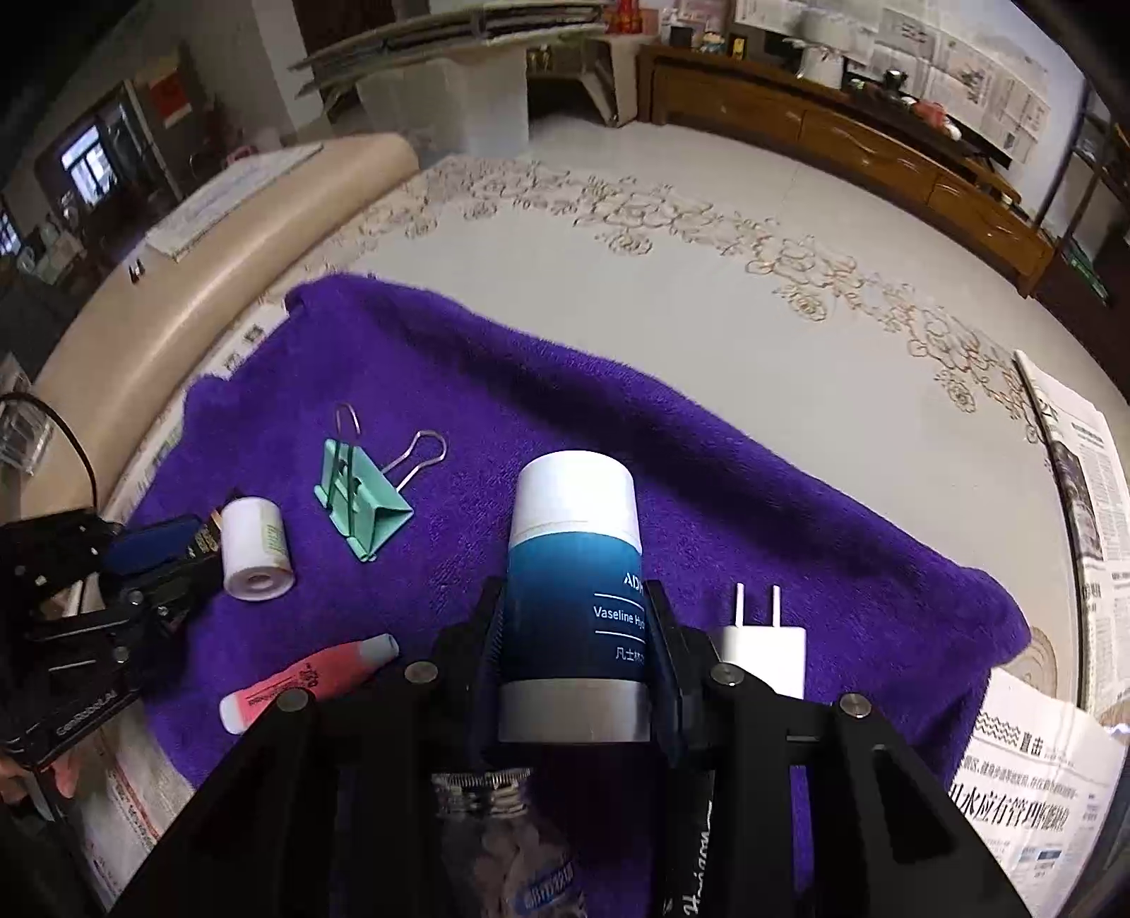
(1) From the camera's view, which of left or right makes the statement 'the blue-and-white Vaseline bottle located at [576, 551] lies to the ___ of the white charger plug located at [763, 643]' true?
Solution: Left.
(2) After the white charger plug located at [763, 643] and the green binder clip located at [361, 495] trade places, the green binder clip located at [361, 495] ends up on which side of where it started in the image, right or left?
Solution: Right.
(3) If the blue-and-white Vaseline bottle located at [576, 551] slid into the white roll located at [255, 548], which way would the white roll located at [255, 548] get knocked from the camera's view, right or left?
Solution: Left.
